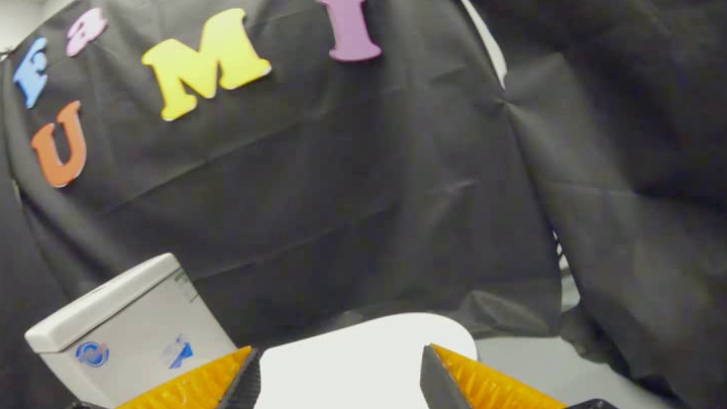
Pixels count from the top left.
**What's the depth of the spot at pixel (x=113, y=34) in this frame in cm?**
79.6

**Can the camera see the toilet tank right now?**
yes

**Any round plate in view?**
no

